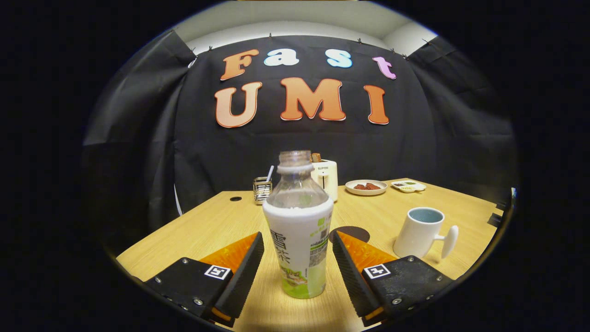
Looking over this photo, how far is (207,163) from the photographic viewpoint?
0.75 metres

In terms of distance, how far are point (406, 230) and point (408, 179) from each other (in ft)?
2.24

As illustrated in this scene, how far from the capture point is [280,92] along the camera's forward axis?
70.1 cm

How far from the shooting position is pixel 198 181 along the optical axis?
2.460ft

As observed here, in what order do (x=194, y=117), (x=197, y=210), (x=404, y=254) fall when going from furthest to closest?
(x=194, y=117) → (x=197, y=210) → (x=404, y=254)

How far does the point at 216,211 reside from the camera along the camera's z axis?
0.47 m

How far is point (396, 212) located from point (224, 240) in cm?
46.4

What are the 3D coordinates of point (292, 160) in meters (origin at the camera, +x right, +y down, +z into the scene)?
(-0.006, -0.011, 0.122)

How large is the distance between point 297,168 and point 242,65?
1021 millimetres

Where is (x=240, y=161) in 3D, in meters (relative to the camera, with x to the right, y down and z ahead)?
(-0.306, -0.063, 0.756)

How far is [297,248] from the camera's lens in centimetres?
11.6

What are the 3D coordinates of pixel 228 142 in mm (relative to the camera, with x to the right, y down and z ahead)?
(-379, -181, 738)

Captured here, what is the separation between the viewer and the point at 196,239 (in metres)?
0.28

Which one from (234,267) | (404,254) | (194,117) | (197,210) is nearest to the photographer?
(234,267)

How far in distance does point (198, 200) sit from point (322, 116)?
89.3 cm

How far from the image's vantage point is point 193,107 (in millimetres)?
689

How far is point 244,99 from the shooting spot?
0.71 metres

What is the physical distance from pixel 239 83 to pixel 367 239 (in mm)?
998

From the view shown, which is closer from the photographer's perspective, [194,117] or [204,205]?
[204,205]

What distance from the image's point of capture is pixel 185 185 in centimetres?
72.3

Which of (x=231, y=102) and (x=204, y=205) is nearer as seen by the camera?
(x=204, y=205)

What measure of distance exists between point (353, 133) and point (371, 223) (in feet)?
1.88

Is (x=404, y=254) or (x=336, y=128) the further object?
(x=336, y=128)
